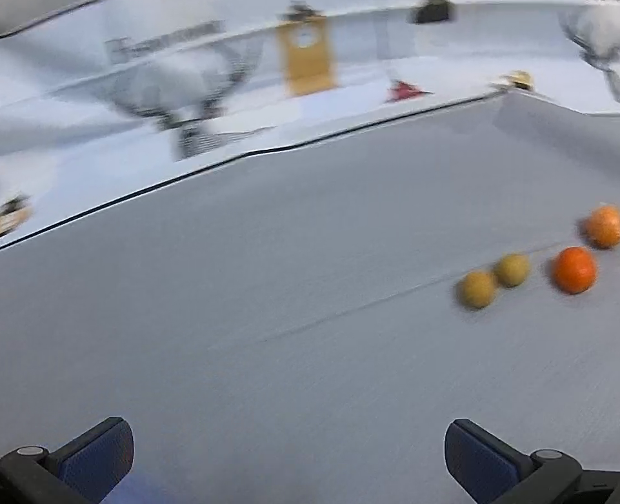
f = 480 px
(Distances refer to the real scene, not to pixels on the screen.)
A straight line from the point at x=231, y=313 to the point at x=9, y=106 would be 38 cm long.
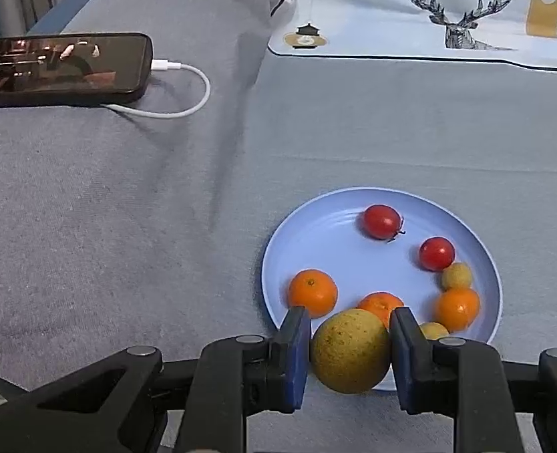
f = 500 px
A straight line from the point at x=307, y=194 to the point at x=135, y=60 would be 22 cm long.
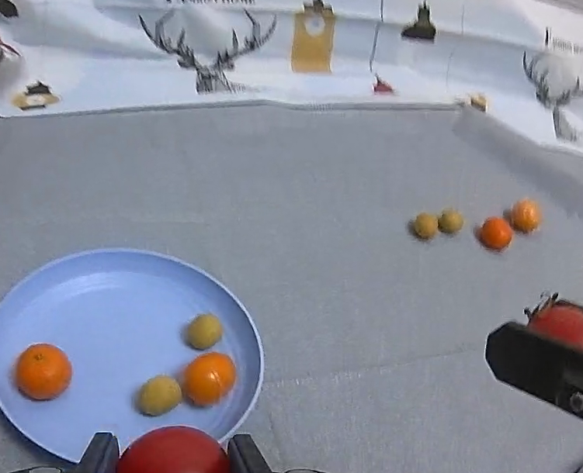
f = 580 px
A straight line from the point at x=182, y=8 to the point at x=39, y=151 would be 30 cm long.
